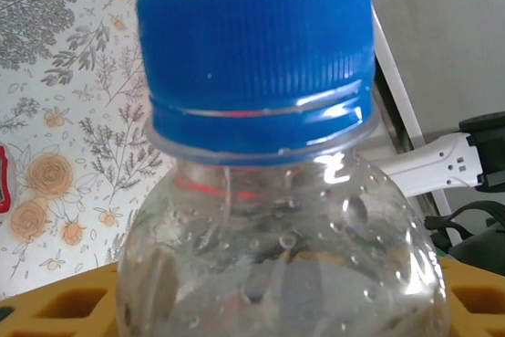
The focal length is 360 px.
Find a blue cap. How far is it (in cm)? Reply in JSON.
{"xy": [259, 59], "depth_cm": 5.5}
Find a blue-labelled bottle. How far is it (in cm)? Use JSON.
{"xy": [277, 106], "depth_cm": 5.7}
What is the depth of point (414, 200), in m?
0.94
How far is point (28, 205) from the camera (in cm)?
29.8
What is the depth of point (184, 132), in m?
0.06
